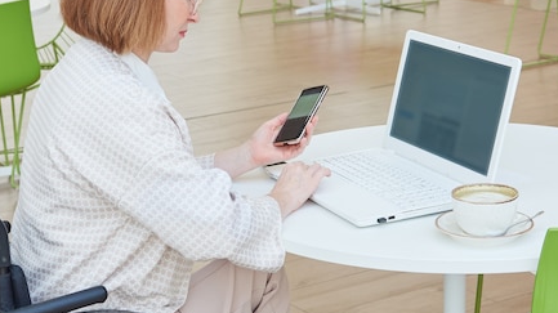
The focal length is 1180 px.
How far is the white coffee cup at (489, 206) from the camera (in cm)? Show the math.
Endpoints: (452, 209), (517, 209)
True size ≈ 9.8 cm
Size in the image = 517 − 452 = 65 px
Depth = focal length × true size / size in the image = 1180 × 9.8 / 65 = 177.9 cm
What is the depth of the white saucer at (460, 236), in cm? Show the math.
Endpoints: (434, 223), (534, 225)
True size ≈ 15.4 cm
Size in the image = √((534 − 434)² + (225 − 223)²) = 100 px
Depth = focal length × true size / size in the image = 1180 × 15.4 / 100 = 181.7 cm
